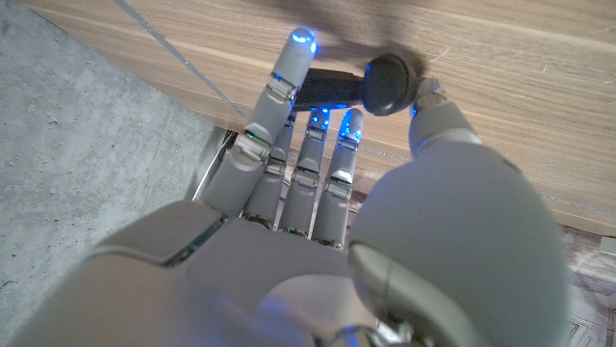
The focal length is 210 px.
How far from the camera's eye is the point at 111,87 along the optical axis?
435 millimetres

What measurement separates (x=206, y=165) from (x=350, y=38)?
0.74m

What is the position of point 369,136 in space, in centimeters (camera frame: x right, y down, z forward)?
(10.6, -7.6, 39.6)

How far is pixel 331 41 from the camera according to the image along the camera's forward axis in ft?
0.61

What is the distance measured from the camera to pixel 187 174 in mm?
722

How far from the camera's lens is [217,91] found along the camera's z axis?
40.4 centimetres

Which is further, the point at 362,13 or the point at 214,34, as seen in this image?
the point at 214,34

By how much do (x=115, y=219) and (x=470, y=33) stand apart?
712 millimetres

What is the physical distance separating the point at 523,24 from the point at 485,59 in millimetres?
32

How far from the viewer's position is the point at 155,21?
0.24m

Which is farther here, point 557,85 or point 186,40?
point 186,40

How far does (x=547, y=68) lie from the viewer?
15.0cm

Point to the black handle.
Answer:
[371, 86]

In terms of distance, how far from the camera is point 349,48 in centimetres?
18.7

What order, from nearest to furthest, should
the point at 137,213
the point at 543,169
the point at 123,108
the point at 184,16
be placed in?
the point at 184,16
the point at 543,169
the point at 123,108
the point at 137,213

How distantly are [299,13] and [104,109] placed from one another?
491 mm

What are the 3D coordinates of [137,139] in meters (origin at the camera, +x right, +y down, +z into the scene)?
(-0.423, -0.093, 0.518)

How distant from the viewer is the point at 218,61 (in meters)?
0.28
